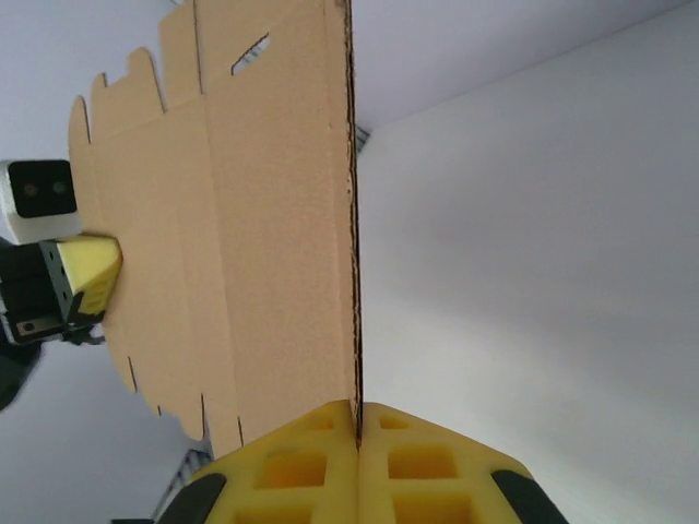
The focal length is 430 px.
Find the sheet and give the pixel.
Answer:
(262, 217)

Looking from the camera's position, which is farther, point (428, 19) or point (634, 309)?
point (428, 19)

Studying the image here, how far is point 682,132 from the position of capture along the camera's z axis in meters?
0.350

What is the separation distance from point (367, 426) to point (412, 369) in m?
0.396

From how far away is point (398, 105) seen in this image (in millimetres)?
788

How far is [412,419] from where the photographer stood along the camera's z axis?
3.18 inches

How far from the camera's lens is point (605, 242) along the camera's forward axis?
354 millimetres

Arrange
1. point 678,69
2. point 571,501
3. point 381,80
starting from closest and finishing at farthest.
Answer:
1. point 571,501
2. point 678,69
3. point 381,80

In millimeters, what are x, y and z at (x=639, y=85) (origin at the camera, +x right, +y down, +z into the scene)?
(278, -170, 408)

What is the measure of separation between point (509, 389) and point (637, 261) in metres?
0.142

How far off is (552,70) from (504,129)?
0.295 feet

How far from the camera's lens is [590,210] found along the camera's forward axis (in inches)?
15.04

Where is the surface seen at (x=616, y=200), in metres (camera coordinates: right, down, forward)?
(0.229, -0.053, 0.366)

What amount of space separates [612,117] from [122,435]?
992mm

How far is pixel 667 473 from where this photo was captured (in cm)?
24.9

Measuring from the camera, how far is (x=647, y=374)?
0.282m

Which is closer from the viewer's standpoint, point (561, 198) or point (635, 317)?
point (635, 317)

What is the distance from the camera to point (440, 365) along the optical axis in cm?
43.2
